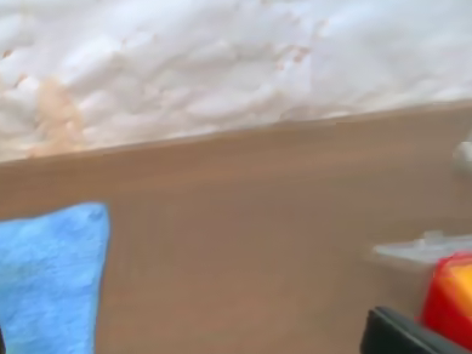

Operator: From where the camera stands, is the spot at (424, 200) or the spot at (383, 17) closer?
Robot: The spot at (424, 200)
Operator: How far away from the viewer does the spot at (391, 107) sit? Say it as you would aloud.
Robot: Seventy centimetres
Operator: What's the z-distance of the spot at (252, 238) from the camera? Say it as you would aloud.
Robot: Forty centimetres
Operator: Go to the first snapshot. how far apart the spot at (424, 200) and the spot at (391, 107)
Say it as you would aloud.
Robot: Twenty-eight centimetres
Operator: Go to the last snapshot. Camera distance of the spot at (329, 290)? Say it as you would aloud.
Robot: Thirty-four centimetres
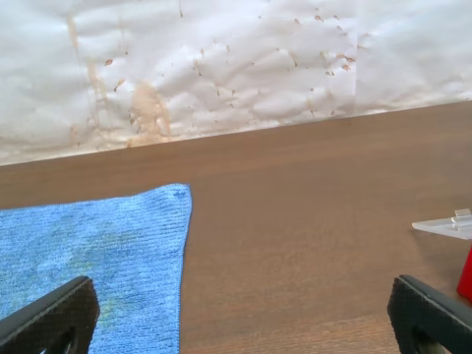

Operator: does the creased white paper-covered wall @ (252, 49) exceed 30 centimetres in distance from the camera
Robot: Yes
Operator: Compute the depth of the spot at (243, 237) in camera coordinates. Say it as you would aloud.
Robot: Thirty-seven centimetres
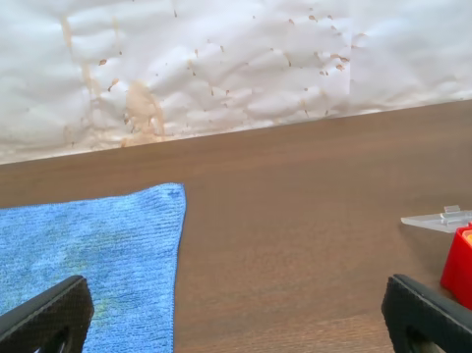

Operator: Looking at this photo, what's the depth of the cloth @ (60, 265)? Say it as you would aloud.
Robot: Thirty-five centimetres
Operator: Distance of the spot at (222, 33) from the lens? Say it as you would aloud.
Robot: Fifty-four centimetres
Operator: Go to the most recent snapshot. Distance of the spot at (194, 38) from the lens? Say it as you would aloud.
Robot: Fifty-four centimetres
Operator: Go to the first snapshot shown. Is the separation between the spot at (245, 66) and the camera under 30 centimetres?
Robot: No
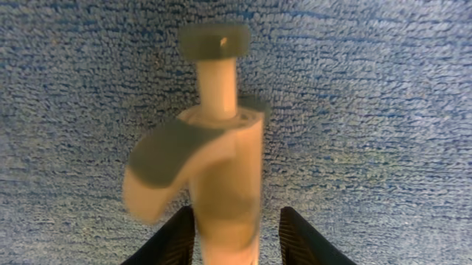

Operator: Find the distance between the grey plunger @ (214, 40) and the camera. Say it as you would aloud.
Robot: Eight centimetres
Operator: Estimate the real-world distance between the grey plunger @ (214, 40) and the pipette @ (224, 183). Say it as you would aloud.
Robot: Five centimetres
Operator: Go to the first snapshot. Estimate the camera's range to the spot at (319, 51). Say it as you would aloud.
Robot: Sixty-two centimetres
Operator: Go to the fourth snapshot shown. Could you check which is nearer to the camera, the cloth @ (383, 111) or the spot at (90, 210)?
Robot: The cloth @ (383, 111)
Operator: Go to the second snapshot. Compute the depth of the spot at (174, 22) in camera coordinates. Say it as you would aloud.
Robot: Fifty-three centimetres
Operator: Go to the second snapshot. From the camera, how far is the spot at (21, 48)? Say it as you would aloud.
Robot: Fifty-two centimetres
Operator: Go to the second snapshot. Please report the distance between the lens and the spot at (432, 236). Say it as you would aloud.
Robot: Thirty-three centimetres
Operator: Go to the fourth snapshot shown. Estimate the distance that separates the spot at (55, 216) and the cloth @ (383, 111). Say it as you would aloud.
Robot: Eighteen centimetres
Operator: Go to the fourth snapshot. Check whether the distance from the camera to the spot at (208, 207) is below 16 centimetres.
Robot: Yes
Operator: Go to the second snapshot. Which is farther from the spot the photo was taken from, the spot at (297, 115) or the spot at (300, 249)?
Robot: The spot at (297, 115)
